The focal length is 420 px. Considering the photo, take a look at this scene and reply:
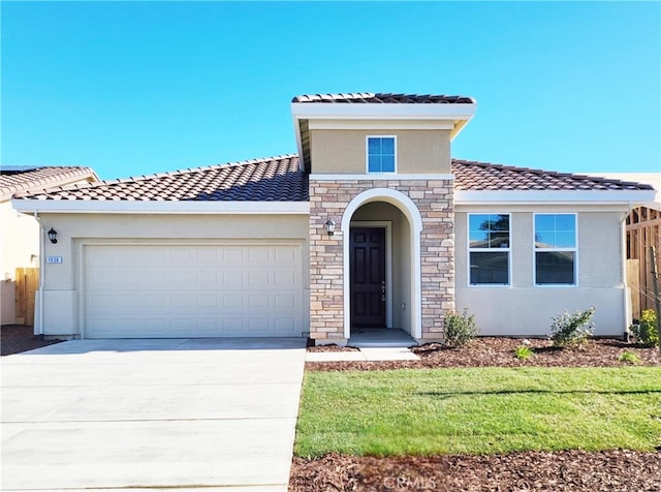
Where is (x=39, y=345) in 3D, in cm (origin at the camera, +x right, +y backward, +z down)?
(-676, -972, 232)

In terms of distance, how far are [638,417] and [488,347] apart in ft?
13.3

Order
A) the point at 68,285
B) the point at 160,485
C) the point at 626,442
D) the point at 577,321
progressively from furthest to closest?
the point at 68,285
the point at 577,321
the point at 626,442
the point at 160,485

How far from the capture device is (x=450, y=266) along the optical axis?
9.36m

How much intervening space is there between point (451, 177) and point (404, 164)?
111 centimetres

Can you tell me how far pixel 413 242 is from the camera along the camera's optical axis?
9500mm

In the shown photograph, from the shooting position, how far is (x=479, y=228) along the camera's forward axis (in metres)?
10.2

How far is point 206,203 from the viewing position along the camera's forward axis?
10258 millimetres

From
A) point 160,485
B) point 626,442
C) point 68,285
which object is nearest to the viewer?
point 160,485

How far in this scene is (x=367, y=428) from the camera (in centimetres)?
463

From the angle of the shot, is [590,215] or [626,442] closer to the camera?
[626,442]

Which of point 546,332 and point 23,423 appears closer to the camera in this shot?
point 23,423

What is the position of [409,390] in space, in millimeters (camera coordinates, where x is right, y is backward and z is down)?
(1136, -6012, 2072)

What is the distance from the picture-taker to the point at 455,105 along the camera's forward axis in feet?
29.7

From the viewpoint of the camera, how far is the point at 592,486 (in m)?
3.56

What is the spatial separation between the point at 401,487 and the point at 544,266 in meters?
8.26

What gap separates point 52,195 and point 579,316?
1267 cm

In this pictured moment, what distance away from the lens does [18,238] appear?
1378cm

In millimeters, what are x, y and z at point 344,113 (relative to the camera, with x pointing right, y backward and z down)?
(302, -9062, -2878)

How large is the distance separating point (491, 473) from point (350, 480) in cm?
126

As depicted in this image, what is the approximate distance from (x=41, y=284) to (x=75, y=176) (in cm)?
810

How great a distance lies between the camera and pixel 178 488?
11.8 feet

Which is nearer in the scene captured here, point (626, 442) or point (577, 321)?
point (626, 442)
